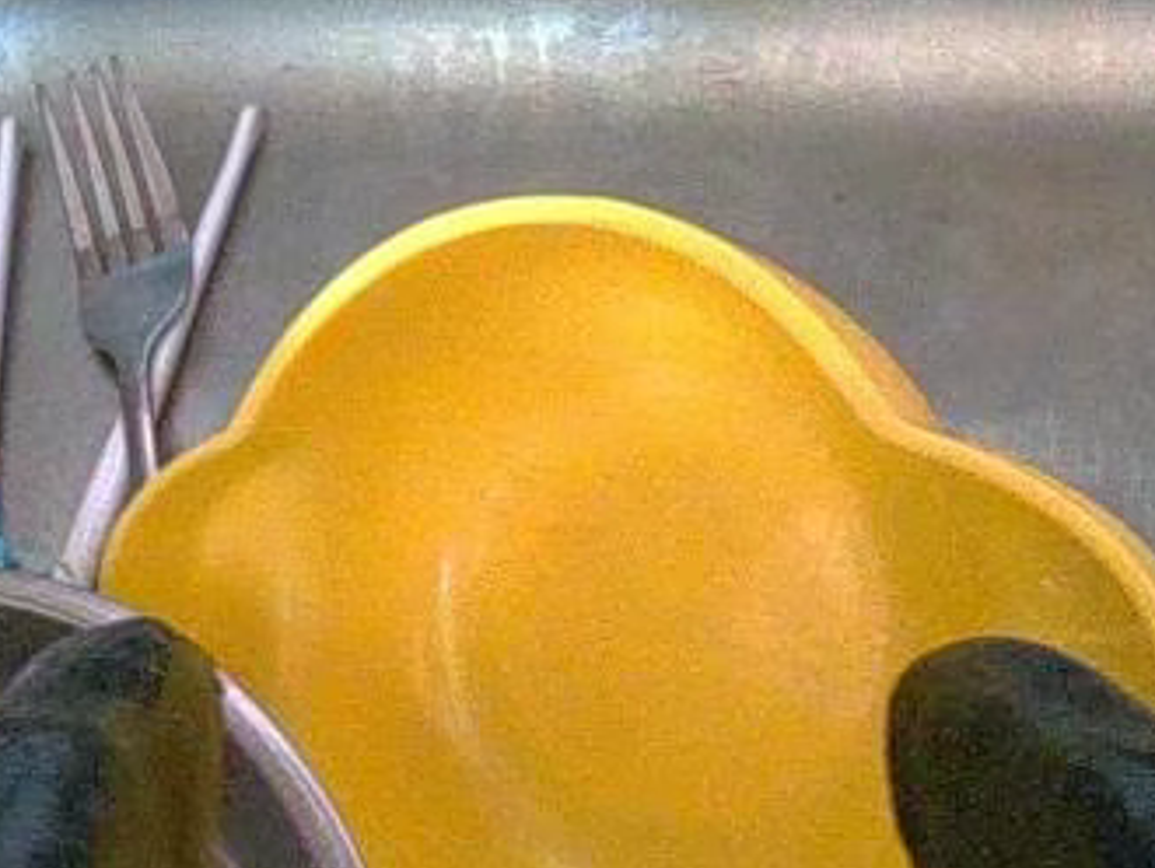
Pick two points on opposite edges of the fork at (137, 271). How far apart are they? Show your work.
Actual size ≈ 2.0 cm
Edge pixels: (79, 284), (189, 261)
Size in the image = sqrt((189 - 79)^2 + (284 - 261)^2) = 112 px
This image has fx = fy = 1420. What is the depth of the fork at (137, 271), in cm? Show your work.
Depth = focal length * actual size / size in the image = 1420 * 2.0 / 112 = 25.4 cm
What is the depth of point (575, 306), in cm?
18.0
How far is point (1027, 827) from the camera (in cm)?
8.3
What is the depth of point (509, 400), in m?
0.19
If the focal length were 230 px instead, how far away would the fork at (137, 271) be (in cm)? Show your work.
Depth = focal length * actual size / size in the image = 230 * 2.0 / 112 = 4.1 cm
